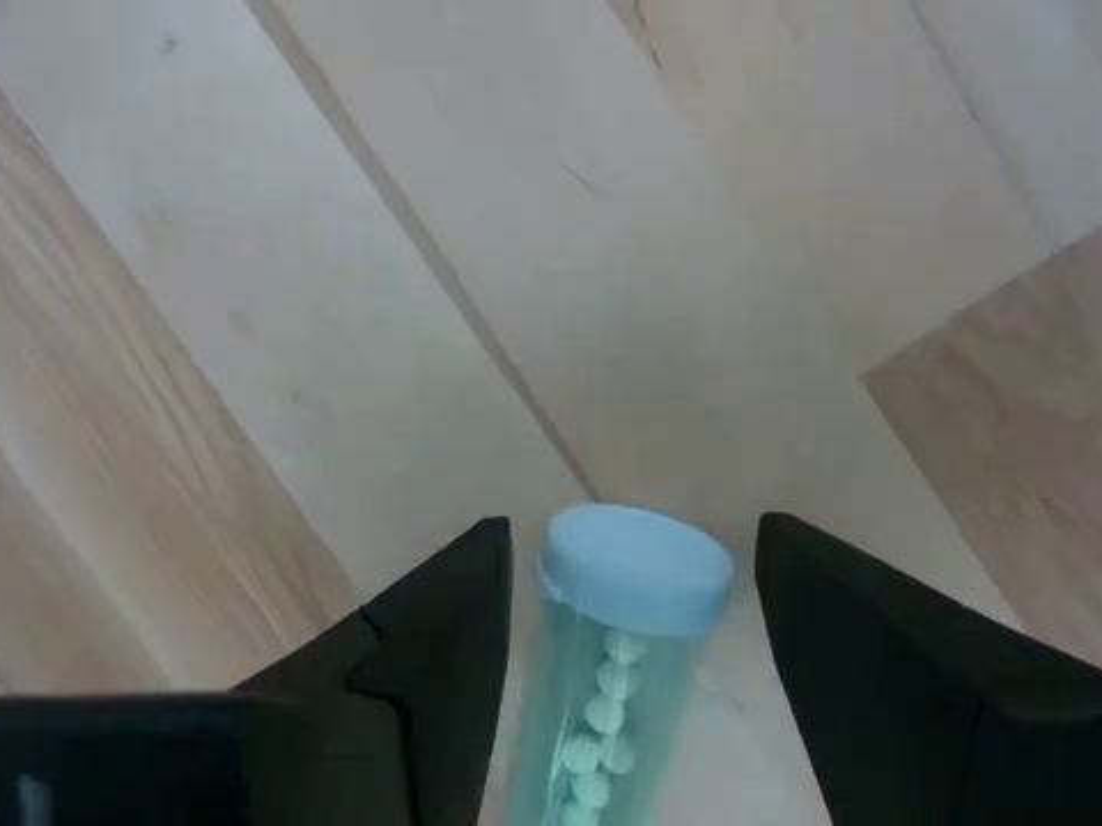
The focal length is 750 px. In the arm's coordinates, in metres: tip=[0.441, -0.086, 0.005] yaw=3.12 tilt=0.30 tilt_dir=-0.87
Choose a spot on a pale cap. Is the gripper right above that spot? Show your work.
Pale cap: at (637, 570)
Going straight down, the gripper lands at: (634, 549)
Gap right in the picture ≈ 0.001 m
Gap up in the picture ≈ -0.001 m
Picture right, in the arm's axes = (cos(yaw), sin(yaw)) = (cos(3.12), sin(3.12)) = (-1.000, 0.022)
Picture up, in the arm's axes = (-sin(yaw), cos(yaw)) = (-0.022, -1.000)
Move = gap right * picture right + gap up * picture up = 0.001 * (-1.000, 0.022) + (-0.001) * (-0.022, -1.000) = (-0.001, 0.001) m
Goal = tip + move = (0.441, -0.086) + (-0.001, 0.001) = (0.440, -0.085) m
Length of the move = sqrt((-0.001)^2 + 0.001^2) = 0.001 m
Lined up (within 0.02 m)? 0.001 < 0.02, so yes
